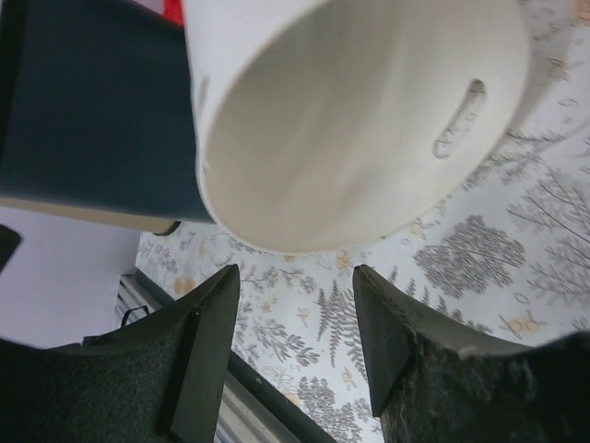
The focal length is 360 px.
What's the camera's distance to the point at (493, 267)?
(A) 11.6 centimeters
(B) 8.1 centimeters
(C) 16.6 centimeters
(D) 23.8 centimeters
D

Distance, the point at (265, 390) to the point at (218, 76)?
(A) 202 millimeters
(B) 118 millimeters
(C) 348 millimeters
C

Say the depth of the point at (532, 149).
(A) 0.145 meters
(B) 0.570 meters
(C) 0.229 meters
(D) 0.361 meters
C

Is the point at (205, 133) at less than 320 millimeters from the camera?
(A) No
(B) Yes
B

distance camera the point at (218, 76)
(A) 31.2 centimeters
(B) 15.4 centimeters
B

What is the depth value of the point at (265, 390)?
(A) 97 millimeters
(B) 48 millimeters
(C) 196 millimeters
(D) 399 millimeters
D

